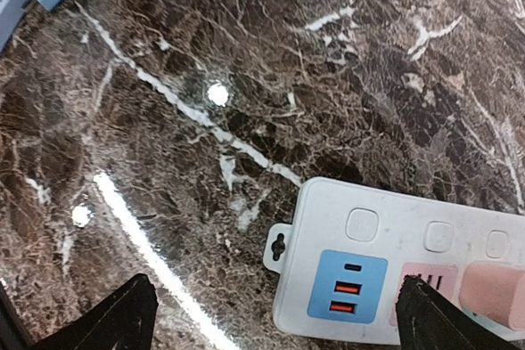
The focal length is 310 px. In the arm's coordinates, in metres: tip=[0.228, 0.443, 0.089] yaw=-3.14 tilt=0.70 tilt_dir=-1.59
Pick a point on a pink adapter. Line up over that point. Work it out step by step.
Pink adapter: pixel (512, 285)
Spot straight below the gripper: (277, 276)
Offset right in the image ~ 0.100 m
Offset up in the image ~ -0.009 m
Image right, in the arm's axes = (cos(yaw), sin(yaw)) = (cos(-3.14), sin(-3.14)) = (-1.000, -0.002)
Image up, in the arm's axes = (-sin(yaw), cos(yaw)) = (0.002, -1.000)
Move = offset right * image right + offset up * image up = 0.100 * (-1.000, -0.002) + (-0.009) * (0.002, -1.000) = (-0.100, 0.009) m
Goal = tip + move = (0.228, 0.443) + (-0.100, 0.009) = (0.128, 0.452) m
Distance to move = sqrt((-0.100)**2 + 0.009**2) = 0.100 m
Lined up before moving (within 0.02 m)? 0.100 >= 0.02, so no
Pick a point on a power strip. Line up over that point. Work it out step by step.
Power strip: pixel (348, 251)
Spot straight below the gripper: (277, 276)
Offset right in the image ~ 0.033 m
Offset up in the image ~ 0.011 m
Image right, in the arm's axes = (cos(yaw), sin(yaw)) = (cos(-3.14), sin(-3.14)) = (-1.000, -0.002)
Image up, in the arm's axes = (-sin(yaw), cos(yaw)) = (0.002, -1.000)
Move = offset right * image right + offset up * image up = 0.033 * (-1.000, -0.002) + 0.011 * (0.002, -1.000) = (-0.033, -0.011) m
Goal = tip + move = (0.228, 0.443) + (-0.033, -0.011) = (0.195, 0.432) m
Distance to move = sqrt((-0.033)**2 + (-0.011)**2) = 0.035 m
Lined up before moving (within 0.02 m)? 0.035 >= 0.02, so no
